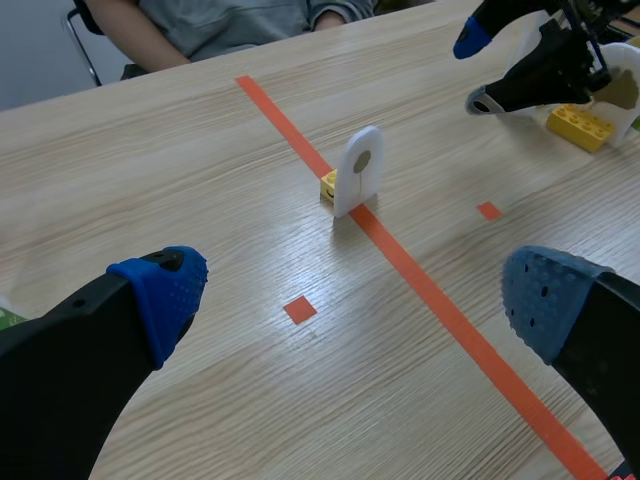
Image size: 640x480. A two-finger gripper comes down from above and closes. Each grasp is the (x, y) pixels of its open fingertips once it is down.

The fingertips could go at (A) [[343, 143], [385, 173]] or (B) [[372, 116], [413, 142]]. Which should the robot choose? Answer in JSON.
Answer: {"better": "A", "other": "misses"}

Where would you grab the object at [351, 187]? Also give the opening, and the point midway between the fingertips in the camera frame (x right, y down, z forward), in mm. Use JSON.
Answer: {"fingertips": [[323, 182], [390, 141]], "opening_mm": 81, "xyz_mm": [30, -74, 336]}

